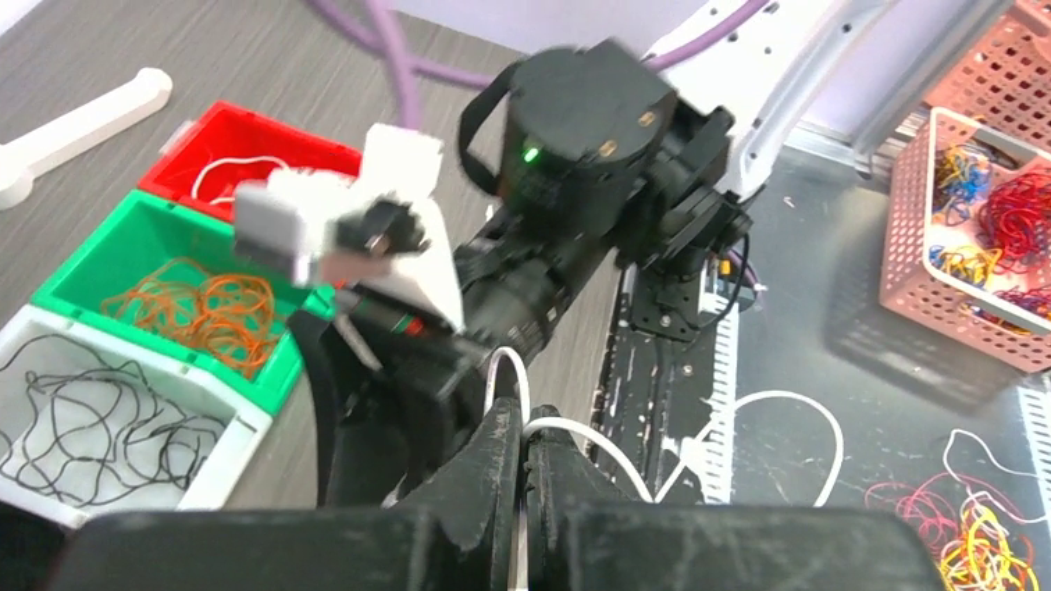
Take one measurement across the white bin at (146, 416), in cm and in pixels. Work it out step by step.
Actual span ≈ 12.3 cm
Edges: (62, 523), (130, 344)
Span in pixels = √((130 − 62)² + (523 − 344)²) = 191 px
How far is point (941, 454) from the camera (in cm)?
60.8
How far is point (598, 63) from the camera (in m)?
0.22
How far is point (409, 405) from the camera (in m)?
0.21
